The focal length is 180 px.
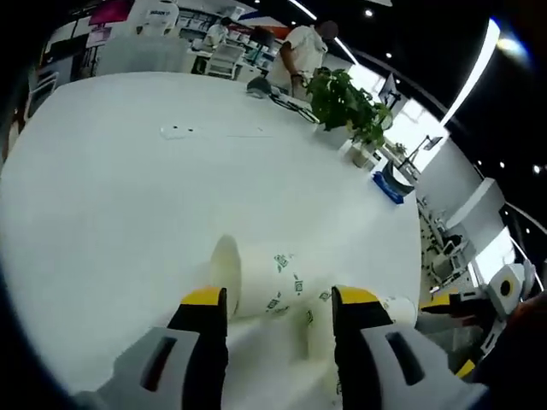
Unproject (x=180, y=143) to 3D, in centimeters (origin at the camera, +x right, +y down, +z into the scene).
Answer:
(-16.9, -10.5, 26.9)

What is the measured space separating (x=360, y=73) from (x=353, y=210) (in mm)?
6049

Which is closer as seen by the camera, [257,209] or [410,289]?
[257,209]

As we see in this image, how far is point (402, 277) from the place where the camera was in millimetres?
322

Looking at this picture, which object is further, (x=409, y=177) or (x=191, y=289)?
(x=409, y=177)

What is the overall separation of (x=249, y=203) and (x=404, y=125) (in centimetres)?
566.3

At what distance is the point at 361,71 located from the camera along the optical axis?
13.371ft

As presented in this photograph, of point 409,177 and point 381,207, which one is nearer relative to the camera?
point 381,207

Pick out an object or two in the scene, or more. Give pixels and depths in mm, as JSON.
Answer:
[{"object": "paper cup", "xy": [256, 278], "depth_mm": 117}]

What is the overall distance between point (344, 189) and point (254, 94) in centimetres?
58.8

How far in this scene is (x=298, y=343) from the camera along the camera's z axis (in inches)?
5.89

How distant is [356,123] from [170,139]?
62.6 centimetres

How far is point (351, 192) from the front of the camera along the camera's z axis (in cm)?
46.5

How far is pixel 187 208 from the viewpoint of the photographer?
200 millimetres

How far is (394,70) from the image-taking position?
10.690 feet

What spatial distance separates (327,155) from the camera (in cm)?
57.9

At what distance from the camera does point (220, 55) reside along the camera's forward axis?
1.783 meters

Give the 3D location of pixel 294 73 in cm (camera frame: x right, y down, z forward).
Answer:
(11.7, -94.2, 104.3)
